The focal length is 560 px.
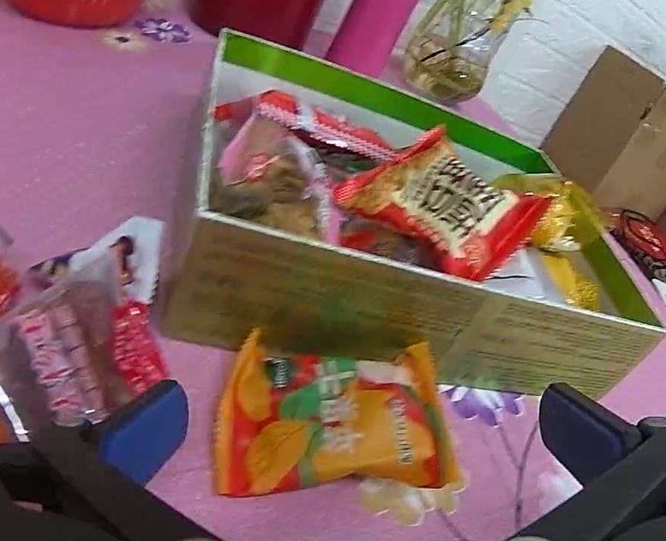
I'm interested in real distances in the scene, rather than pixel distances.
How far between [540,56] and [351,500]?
80.6cm

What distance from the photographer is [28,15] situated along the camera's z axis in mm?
400

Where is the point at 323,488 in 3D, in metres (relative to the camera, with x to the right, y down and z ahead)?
(-0.004, 0.088, 0.214)

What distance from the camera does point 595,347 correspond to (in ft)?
0.938

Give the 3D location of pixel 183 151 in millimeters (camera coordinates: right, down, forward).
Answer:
(-97, -76, 348)

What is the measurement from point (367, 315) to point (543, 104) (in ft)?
2.593

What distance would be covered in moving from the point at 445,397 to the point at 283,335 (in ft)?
0.314

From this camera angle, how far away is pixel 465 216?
0.274m

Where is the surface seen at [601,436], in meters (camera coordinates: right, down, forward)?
(0.053, 0.034, 0.100)

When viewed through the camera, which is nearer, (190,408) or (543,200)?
(190,408)

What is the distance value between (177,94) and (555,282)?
0.303 meters

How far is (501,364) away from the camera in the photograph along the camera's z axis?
28.2 centimetres

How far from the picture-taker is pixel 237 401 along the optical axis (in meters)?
0.222

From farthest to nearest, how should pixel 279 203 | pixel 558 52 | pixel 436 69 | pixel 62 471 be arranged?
pixel 558 52 → pixel 436 69 → pixel 279 203 → pixel 62 471

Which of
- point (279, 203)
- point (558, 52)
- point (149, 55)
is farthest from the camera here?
point (558, 52)

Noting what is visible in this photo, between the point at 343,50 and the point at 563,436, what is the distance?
1.705 feet

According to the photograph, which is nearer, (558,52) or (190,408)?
(190,408)

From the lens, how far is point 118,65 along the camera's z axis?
1.312ft

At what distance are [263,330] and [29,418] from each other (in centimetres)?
11.5

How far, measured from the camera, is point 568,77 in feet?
2.802

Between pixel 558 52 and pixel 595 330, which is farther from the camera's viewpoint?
pixel 558 52

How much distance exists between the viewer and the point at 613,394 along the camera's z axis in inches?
13.69

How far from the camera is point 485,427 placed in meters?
0.277
